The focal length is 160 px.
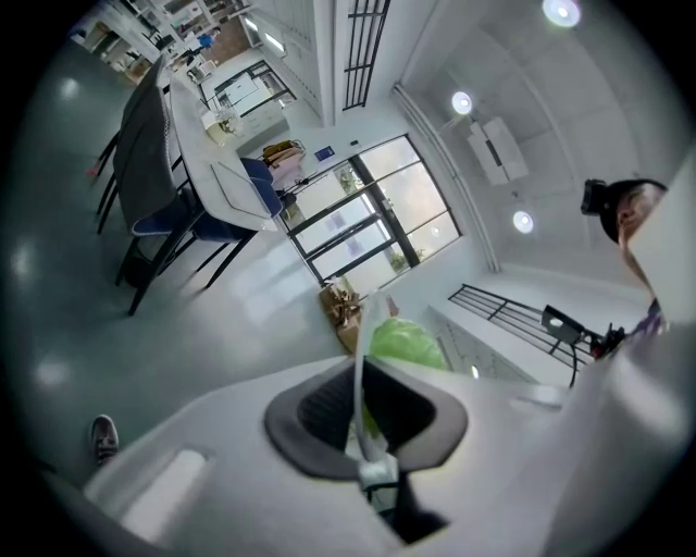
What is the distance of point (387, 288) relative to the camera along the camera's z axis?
178.53 inches

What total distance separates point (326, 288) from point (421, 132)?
16.913 feet

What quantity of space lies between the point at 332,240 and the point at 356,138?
2934 millimetres

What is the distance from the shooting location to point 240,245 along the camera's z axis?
0.955 meters

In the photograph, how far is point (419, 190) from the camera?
14.394 feet

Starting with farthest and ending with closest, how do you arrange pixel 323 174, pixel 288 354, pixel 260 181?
pixel 323 174 > pixel 288 354 > pixel 260 181

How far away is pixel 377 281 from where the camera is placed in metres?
4.799

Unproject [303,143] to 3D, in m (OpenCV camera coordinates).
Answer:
(-1.346, -3.512, 3.472)

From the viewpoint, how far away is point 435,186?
4.415 meters

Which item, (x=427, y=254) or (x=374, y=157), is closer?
(x=374, y=157)

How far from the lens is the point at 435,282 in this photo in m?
4.659

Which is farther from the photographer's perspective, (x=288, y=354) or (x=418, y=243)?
(x=418, y=243)

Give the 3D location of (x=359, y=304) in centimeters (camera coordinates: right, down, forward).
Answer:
(10.2, 69.1, 416.5)

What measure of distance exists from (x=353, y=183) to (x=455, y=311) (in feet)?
14.815

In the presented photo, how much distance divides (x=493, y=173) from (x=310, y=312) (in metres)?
5.722

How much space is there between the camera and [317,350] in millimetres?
3216

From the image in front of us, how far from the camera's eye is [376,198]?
14.117ft
